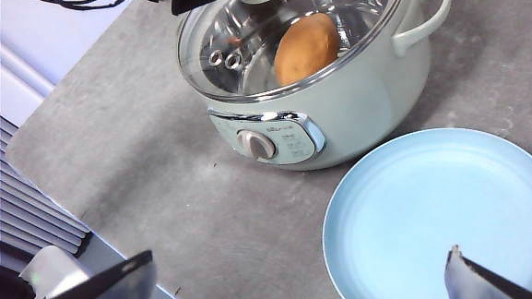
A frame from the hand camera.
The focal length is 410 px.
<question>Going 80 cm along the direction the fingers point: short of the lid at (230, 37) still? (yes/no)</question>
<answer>No.</answer>
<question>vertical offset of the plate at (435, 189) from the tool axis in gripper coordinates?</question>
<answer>Down 8 cm.</answer>
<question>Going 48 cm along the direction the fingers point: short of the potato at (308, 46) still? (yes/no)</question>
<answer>No.</answer>
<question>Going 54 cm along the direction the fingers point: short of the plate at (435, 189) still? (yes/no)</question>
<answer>No.</answer>
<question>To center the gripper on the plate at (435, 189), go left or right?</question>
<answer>Right.</answer>
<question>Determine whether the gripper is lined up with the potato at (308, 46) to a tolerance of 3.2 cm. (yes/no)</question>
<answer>No.</answer>
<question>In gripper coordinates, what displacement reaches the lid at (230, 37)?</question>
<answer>Left 8 cm; up 5 cm; forward 38 cm.</answer>
